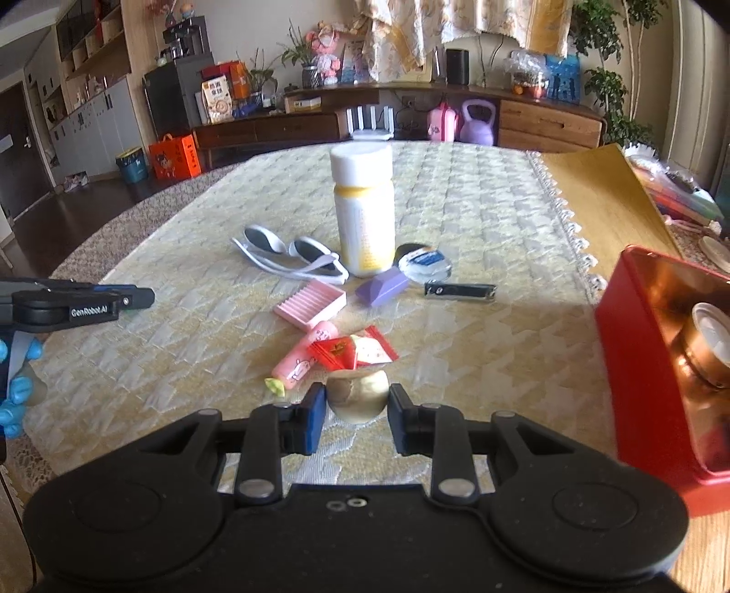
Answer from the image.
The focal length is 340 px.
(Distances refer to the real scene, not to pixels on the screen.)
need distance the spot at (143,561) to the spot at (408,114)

It's about 206.4 cm.

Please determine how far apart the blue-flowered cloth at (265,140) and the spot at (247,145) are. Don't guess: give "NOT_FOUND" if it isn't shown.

NOT_FOUND

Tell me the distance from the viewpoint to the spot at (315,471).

Its depth is about 16.4 cm.

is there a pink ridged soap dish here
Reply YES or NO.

YES.

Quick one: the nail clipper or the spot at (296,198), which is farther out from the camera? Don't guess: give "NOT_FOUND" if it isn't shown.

The spot at (296,198) is farther.

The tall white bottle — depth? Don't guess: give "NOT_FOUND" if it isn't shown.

Estimated at 23.7 cm.

